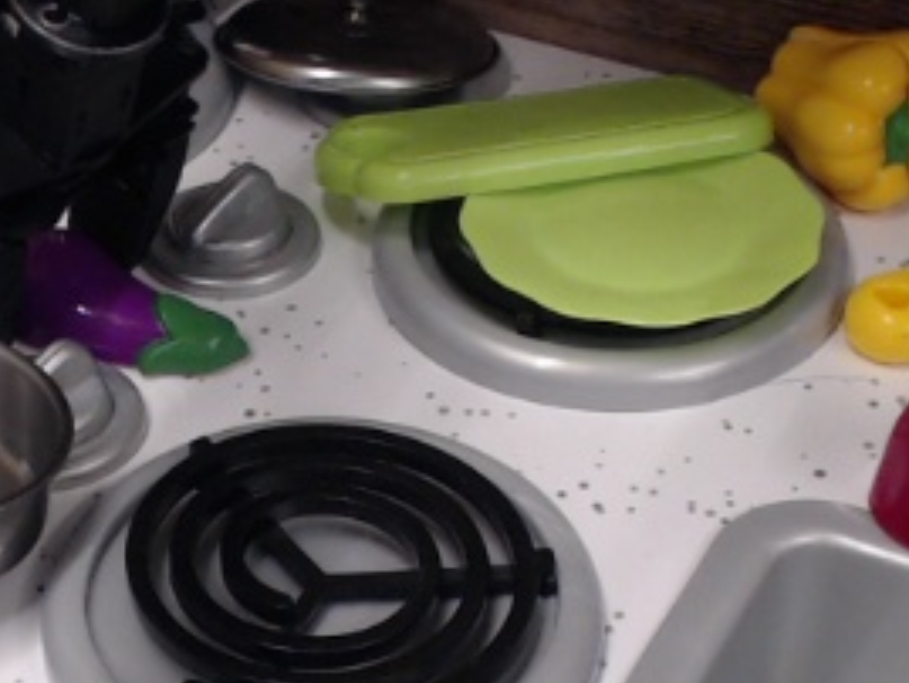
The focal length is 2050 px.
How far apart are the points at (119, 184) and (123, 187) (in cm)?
0.1
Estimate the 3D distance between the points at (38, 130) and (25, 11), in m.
0.038
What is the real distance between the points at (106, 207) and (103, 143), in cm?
5.7
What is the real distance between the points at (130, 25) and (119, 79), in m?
0.025
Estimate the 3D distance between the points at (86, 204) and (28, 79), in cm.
8.6
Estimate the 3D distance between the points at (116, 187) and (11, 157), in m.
0.060
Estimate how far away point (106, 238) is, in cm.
60.3
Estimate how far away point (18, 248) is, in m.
0.537
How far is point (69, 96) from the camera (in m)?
0.509
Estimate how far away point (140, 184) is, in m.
0.576
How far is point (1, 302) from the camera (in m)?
0.551
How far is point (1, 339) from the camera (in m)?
0.571
